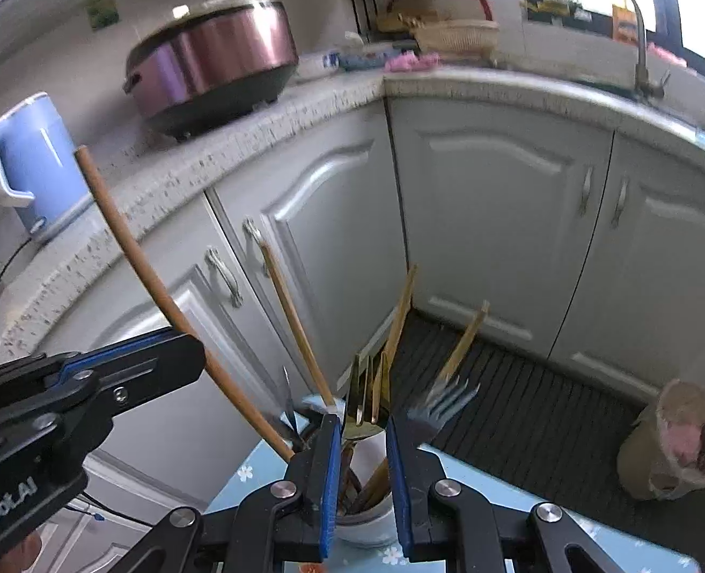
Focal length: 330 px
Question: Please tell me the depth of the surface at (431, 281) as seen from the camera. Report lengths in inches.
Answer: about 36.8 inches

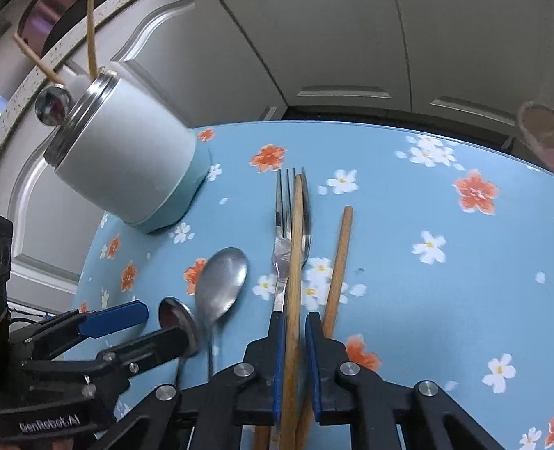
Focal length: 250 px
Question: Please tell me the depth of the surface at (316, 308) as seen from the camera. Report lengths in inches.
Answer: about 5.1 inches

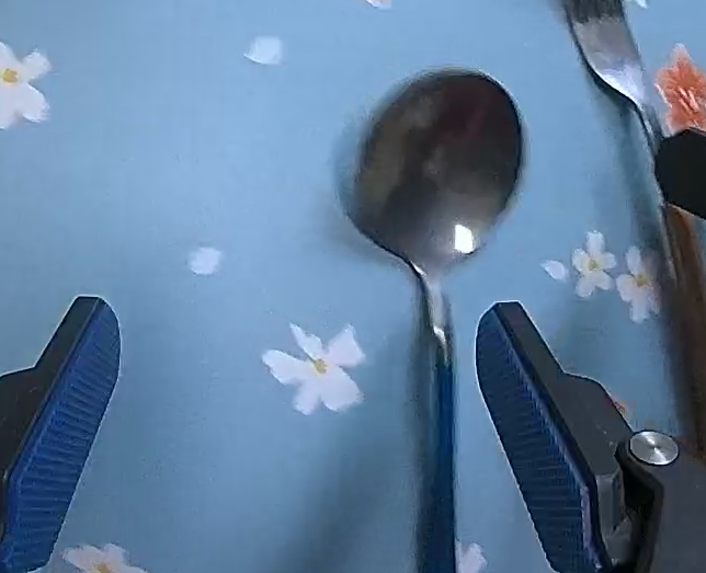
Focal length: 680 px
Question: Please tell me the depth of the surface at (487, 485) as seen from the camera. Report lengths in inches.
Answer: about 6.2 inches

